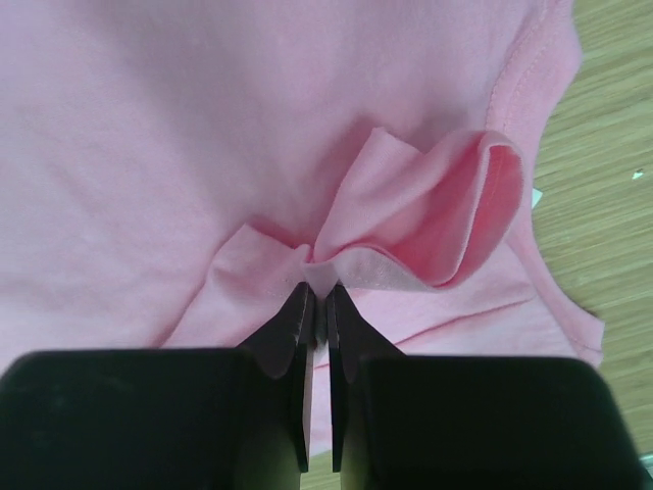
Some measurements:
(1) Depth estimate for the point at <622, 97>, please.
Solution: Roughly 151 millimetres
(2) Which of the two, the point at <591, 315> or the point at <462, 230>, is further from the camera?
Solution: The point at <591, 315>
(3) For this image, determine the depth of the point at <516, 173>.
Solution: Roughly 140 millimetres
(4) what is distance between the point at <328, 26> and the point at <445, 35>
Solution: Roughly 40 millimetres
